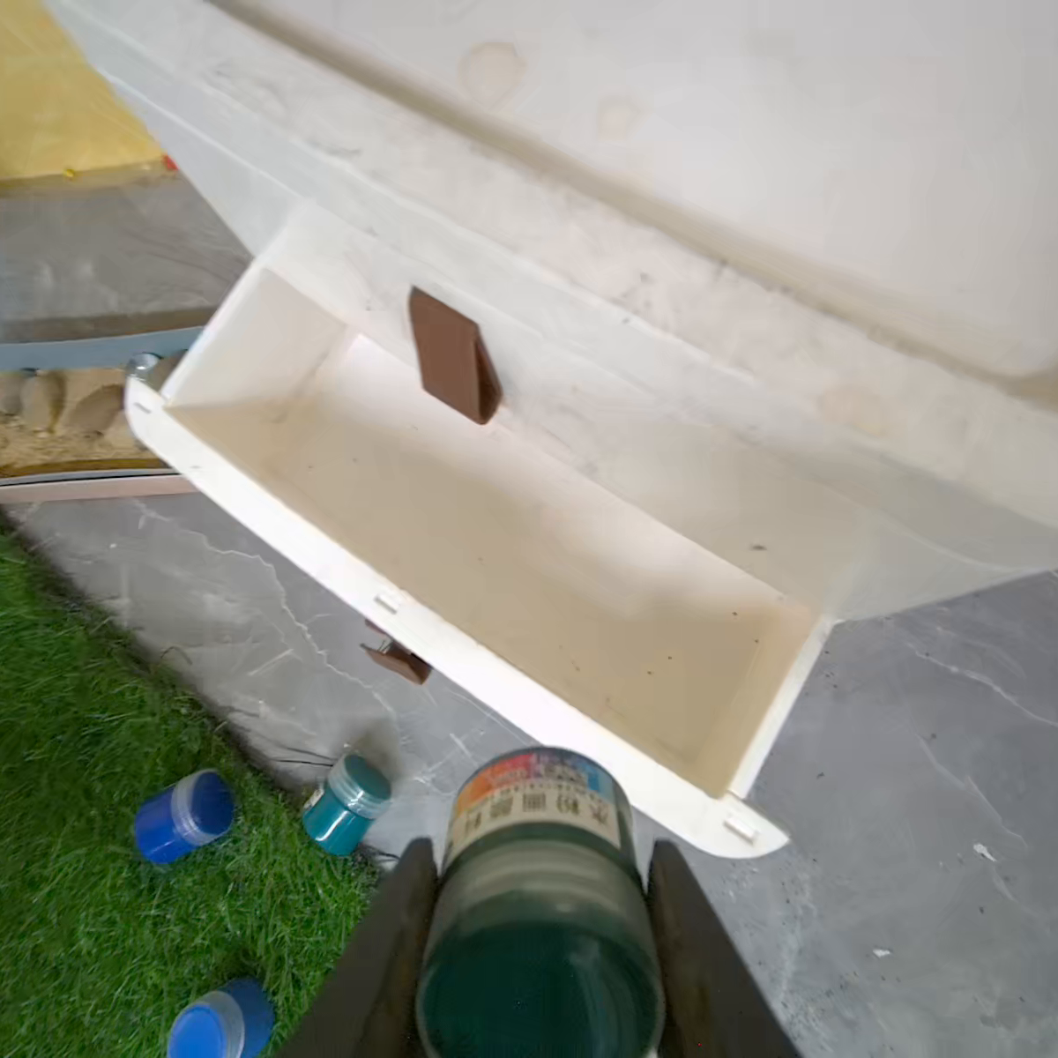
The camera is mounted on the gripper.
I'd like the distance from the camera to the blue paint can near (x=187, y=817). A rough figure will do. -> 30 cm
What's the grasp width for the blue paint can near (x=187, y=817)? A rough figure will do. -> 3 cm
